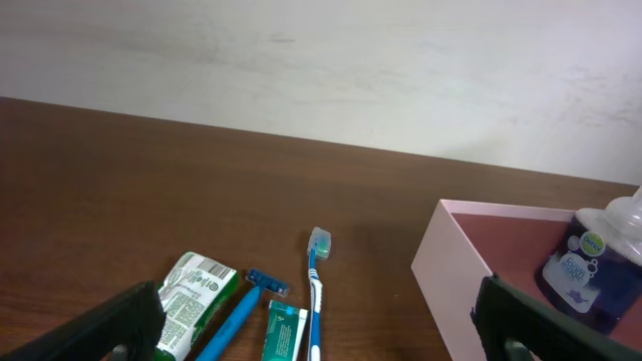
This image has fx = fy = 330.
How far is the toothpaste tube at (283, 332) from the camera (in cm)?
27.0
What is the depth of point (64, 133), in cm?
49.5
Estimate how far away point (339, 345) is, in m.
0.268
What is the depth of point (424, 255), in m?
0.333
